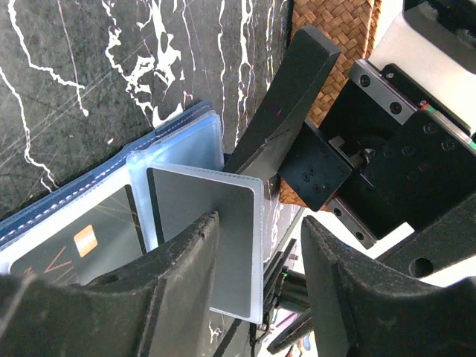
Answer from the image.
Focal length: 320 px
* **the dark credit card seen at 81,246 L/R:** left
